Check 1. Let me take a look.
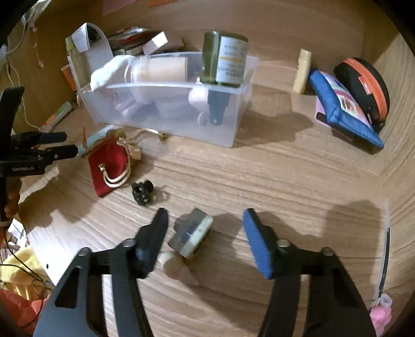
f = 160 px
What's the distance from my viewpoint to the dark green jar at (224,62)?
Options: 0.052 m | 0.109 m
0.109 m
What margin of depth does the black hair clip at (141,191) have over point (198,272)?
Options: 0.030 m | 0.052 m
0.030 m
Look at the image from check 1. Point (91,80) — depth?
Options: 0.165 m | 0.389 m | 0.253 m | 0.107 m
0.165 m
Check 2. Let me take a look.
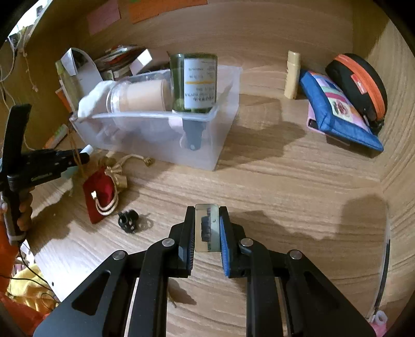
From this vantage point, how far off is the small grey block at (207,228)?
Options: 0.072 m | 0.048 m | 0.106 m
0.106 m
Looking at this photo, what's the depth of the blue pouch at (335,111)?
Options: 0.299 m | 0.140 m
0.140 m
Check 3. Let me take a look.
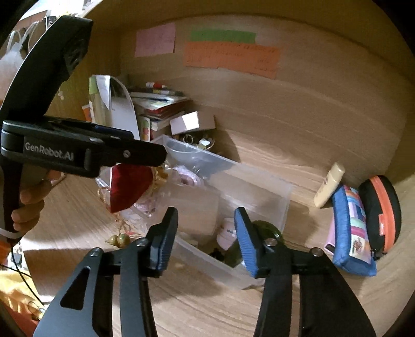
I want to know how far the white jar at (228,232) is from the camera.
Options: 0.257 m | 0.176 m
0.176 m
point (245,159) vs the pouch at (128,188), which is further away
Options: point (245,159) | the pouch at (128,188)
point (245,159)
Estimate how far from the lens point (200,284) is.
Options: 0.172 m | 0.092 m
0.172 m
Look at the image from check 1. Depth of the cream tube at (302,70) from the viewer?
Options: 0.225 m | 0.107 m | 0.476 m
0.225 m
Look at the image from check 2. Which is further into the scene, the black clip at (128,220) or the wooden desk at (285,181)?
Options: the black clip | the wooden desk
the wooden desk
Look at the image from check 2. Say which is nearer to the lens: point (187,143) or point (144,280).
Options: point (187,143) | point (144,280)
point (144,280)
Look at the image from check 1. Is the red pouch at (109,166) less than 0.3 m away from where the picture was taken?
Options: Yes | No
Yes
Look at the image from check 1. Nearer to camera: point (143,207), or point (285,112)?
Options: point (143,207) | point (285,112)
point (143,207)
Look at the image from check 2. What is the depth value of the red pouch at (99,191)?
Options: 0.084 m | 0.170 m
0.170 m
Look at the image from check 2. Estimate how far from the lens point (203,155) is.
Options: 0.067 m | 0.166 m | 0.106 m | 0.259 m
0.166 m
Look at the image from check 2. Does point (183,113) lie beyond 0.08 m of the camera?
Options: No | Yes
Yes
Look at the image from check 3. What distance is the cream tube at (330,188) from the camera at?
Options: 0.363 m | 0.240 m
0.240 m
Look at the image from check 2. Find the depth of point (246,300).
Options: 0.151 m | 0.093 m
0.093 m
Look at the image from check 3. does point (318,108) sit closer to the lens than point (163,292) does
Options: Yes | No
No
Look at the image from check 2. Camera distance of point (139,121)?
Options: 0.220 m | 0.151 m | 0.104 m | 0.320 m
0.151 m
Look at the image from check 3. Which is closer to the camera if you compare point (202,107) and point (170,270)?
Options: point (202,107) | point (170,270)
point (170,270)
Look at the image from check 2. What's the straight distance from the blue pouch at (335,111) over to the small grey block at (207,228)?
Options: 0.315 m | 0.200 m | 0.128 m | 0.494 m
0.200 m
